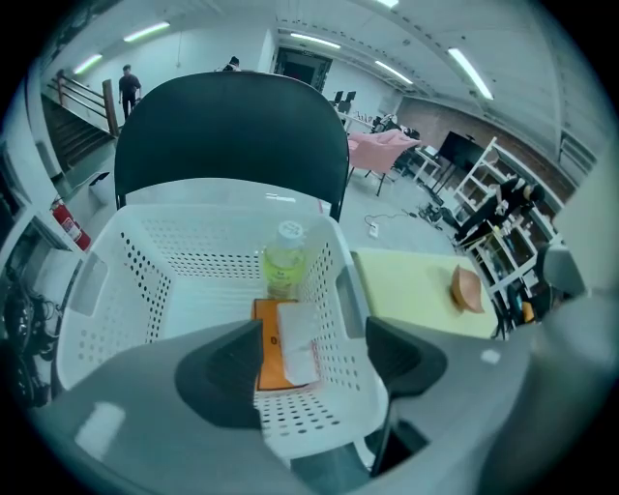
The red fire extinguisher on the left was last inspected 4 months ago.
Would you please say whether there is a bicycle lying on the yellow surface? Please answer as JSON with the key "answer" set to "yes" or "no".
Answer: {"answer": "no"}
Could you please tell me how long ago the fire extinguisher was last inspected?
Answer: The fire extinguisher was last inspected 4 months ago.
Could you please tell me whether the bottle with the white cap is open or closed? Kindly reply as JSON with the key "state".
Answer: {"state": "closed"}
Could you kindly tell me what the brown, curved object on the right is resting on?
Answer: The brown, curved object is resting on a pale yellow surface.
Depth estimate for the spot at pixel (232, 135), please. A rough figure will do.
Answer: 17 centimetres.
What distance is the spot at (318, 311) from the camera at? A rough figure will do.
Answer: 21 centimetres.
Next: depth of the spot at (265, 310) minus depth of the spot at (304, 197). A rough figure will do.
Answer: -108 centimetres.
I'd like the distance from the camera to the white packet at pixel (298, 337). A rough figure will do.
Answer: 21 centimetres.
